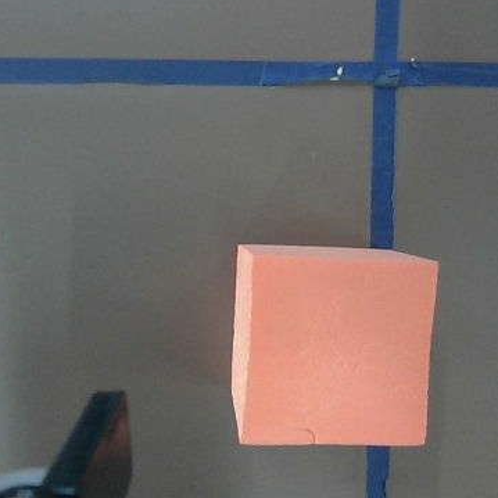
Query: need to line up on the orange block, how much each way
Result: Right by 0.6 centimetres; up by 0.4 centimetres.
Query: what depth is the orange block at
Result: 20.6 centimetres.
